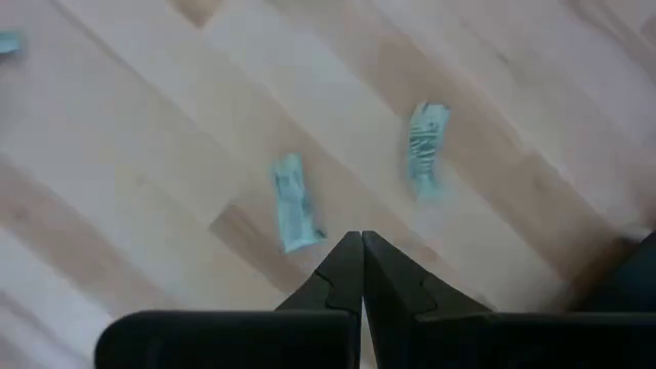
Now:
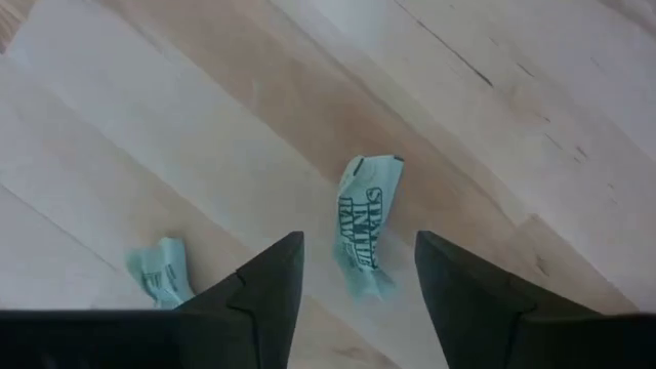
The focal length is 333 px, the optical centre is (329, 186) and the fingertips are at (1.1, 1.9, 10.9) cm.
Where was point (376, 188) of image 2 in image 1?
[435, 122]
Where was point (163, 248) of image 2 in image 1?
[290, 160]
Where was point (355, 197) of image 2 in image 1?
[421, 126]
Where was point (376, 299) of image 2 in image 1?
[429, 201]
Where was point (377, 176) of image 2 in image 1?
[435, 116]
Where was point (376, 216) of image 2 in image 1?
[434, 140]
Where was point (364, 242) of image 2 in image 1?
[426, 156]
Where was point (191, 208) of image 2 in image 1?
[309, 134]
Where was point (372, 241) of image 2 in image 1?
[431, 156]
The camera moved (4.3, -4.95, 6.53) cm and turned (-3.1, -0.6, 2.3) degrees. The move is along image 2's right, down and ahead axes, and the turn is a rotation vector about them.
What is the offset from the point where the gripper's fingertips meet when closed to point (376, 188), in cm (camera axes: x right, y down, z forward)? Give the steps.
Match in image 1: (435, 122)
Lens distortion: small
Corrected for the turn = (435, 122) rotated by (3.1, 0.6, -2.3) degrees = (437, 98)
Disparity in y = 98 − 188 = -90 px
Pixels from centre = 98 − 186 = -88 px
Depth = (focal length × move down − pixels from centre × move ahead) ÷ disparity = (333 × (-4.95) − (-88) × 6.53) ÷ (-90) = (-1648.35 − (-574.64)) ÷ (-90) = -1073.71 ÷ (-90) = 11.9 cm
Right of the camera = (x − centre x) × depth ÷ focal length = (376 − 329) × 11.9 ÷ 333 = 1.7 cm
Down from the camera = (y − centre y) × depth ÷ focal length = (188 − 186) × 11.9 ÷ 333 = 0.1 cm
From the fingertips = (right, down, depth) − fingertips = (1.7, 0.1, 11.9) − (1.1, 1.9, 10.9) = (0.6, -1.8, 1.0) cm
Between the fingers? no
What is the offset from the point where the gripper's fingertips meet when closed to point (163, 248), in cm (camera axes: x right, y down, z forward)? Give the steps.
Match in image 1: (290, 160)
Lens distortion: small
Corrected for the turn = (290, 160) rotated by (3.1, 0.6, -2.3) degrees = (292, 143)
Disparity in x = 292 − 163 = 129 px
Pixels from centre = 292 − 329 = -37 px
Depth = (focal length × move right − pixels from centre × move ahead) ÷ disparity = (333 × 4.3 − (-37) × 6.53) ÷ 129 = (1431.9 − (-241.61)) ÷ 129 = 1673.51 ÷ 129 = 13.0 cm
Right of the camera = (x − centre x) × depth ÷ focal length = (163 − 329) × 13.0 ÷ 333 = -6.5 cm
Down from the camera = (y − centre y) × depth ÷ focal length = (248 − 186) × 13.0 ÷ 333 = 2.4 cm
From the fingertips = (right, down, depth) − fingertips = (-6.5, 2.4, 13.0) − (1.1, 1.9, 10.9) = (-7.6, 0.5, 2.1) cm
Between the fingers? no
